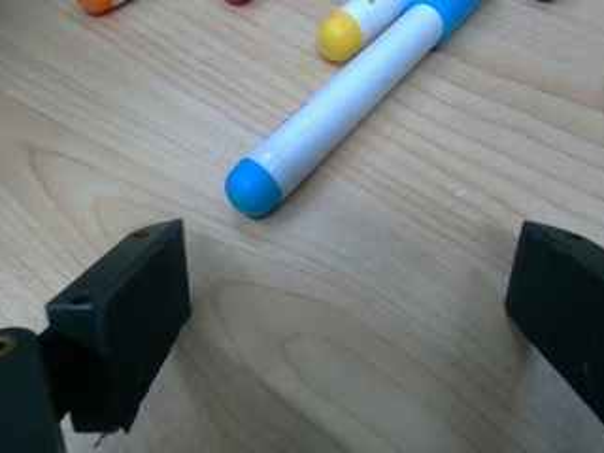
How far does the camera sit from pixel (374, 195)?
[a] 6cm
[b] 12cm
[b]
What's the z-distance of pixel (4, 231) from the camera?
[a] 7cm
[b] 5cm
[c] 11cm
[c]
Which is at a greater distance from the camera, pixel (457, 352) or pixel (227, 27)?
[a] pixel (457, 352)
[b] pixel (227, 27)
[b]
Depth of pixel (393, 312) from the viewer?
[a] 6cm
[b] 16cm
[c] 10cm
[d] 26cm
[c]
How far is pixel (467, 246) from me, looking through this camera?
[a] 6cm
[b] 3cm
[c] 21cm
[d] 11cm
[d]
How far do you reckon pixel (457, 352) is from pixel (225, 159)?
[a] 8cm
[b] 4cm
[c] 1cm
[d] 2cm
[a]
At what distance from the camera does pixel (225, 159) appear?
[a] 102cm
[b] 12cm
[c] 25cm
[d] 51cm
[b]
